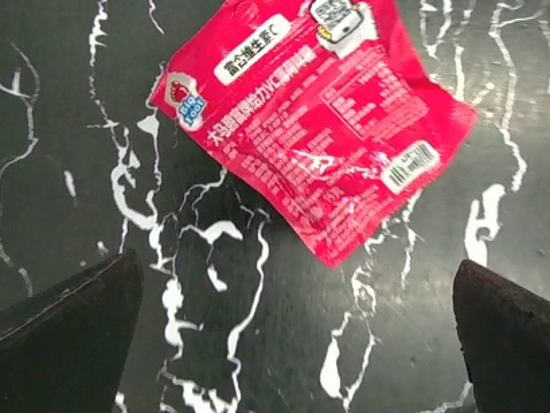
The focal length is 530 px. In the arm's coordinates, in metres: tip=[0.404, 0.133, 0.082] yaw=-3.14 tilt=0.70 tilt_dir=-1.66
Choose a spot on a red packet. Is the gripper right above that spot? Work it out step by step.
Red packet: pixel (303, 89)
Spot straight below the gripper: (285, 226)
Gap right in the picture ≈ 0.005 m
Gap up in the picture ≈ 0.053 m
Picture right, in the arm's axes = (cos(yaw), sin(yaw)) = (cos(-3.14), sin(-3.14)) = (-1.000, -0.002)
Picture up, in the arm's axes = (-sin(yaw), cos(yaw)) = (0.002, -1.000)
Move = gap right * picture right + gap up * picture up = 0.005 * (-1.000, -0.002) + 0.053 * (0.002, -1.000) = (-0.005, -0.053) m
Target = tip + move = (0.404, 0.133) + (-0.005, -0.053) = (0.399, 0.080) m
Distance to move = sqrt((-0.005)^2 + (-0.053)^2) = 0.053 m
Lined up (within 0.02 m)? 0.053 >= 0.02, so no
